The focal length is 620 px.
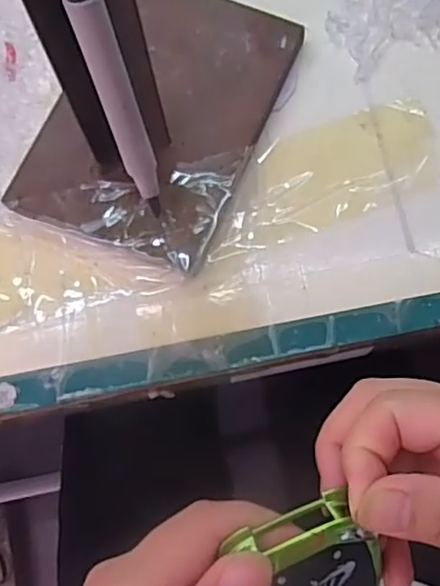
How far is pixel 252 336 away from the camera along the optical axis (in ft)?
0.980

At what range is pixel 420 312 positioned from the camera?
11.68 inches

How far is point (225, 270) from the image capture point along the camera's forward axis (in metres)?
0.305

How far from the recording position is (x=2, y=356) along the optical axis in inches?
11.89

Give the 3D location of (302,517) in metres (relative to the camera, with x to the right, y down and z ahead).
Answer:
(0.026, 0.071, 0.192)

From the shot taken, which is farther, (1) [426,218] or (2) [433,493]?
(1) [426,218]

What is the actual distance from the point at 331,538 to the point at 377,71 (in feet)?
0.826

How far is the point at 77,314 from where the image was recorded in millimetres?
307

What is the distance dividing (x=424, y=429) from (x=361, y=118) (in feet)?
0.655

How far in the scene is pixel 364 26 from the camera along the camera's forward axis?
0.345 meters

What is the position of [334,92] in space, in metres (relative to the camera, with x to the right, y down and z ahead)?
(0.061, -0.106, 0.335)

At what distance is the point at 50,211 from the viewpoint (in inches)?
12.28

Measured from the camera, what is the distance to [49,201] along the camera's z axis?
313mm

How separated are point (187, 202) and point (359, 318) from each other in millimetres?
100

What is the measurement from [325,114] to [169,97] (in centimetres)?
8.2

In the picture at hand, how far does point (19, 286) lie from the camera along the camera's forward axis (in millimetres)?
314

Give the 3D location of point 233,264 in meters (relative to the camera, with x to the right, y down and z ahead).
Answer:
(0.007, -0.014, 0.306)

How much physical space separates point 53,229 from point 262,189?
10.4cm

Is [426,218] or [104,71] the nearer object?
[104,71]

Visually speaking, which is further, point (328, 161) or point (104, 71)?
point (328, 161)

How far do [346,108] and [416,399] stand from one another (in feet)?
0.643
